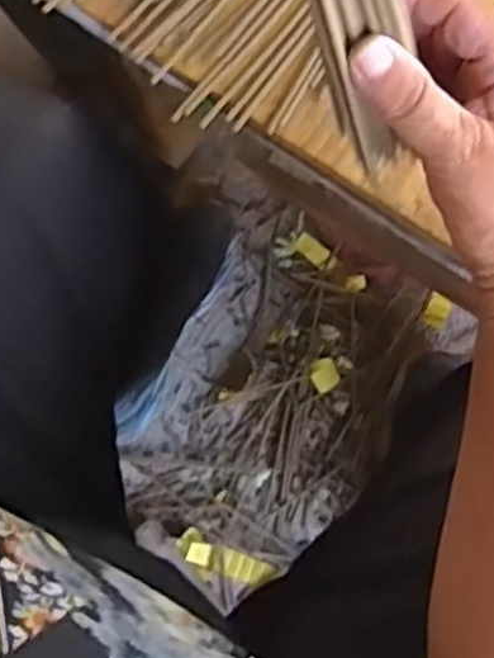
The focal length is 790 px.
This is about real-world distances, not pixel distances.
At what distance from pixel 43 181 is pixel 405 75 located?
233mm

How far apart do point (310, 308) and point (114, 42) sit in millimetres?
433

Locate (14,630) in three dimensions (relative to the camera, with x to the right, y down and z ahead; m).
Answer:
(-0.061, 0.079, 0.242)

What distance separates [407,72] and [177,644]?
19.7 centimetres

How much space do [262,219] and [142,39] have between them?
0.43 meters

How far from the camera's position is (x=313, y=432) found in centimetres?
80.1

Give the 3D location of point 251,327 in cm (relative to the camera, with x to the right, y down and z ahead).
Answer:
(0.6, -0.4, 83.1)

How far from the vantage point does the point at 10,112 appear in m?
0.40

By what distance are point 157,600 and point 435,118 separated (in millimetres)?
190

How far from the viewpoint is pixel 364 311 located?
0.80 metres

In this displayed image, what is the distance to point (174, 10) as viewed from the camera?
423 mm

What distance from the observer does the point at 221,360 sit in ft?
2.73

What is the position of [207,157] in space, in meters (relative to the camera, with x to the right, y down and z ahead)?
(-0.044, -0.188, 0.864)

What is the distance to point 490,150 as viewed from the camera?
0.26 metres

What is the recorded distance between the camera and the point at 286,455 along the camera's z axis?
2.634ft

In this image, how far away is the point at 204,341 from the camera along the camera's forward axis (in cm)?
83.2

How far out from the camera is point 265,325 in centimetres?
82.7

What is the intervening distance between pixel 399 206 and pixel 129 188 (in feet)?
0.64
